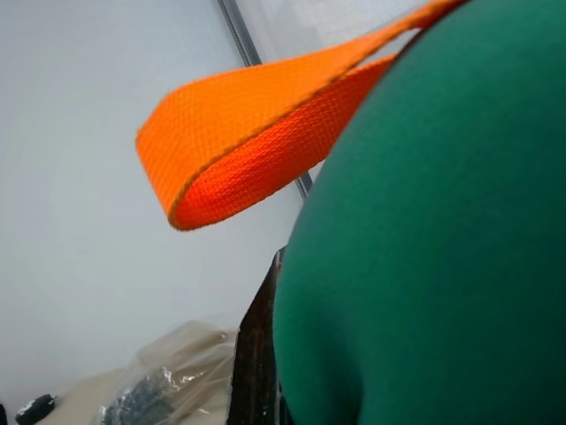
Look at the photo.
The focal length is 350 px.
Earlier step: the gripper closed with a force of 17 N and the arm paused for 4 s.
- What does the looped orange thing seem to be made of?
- Woven fabric webbing
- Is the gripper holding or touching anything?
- Unclear; a smooth green object fills the right side
- What is the direct line distance between point 256,355 and the spot located at 441,266?
- Approximately 3.7 centimetres.
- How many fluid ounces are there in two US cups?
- Two US cups hold 16 US fluid ounces.
- Quick one: depth of the spot located at 441,266?
- Approximately 5.3 centimetres.
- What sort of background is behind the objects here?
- A plain, pale grey-white surface
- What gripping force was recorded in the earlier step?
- 17 N
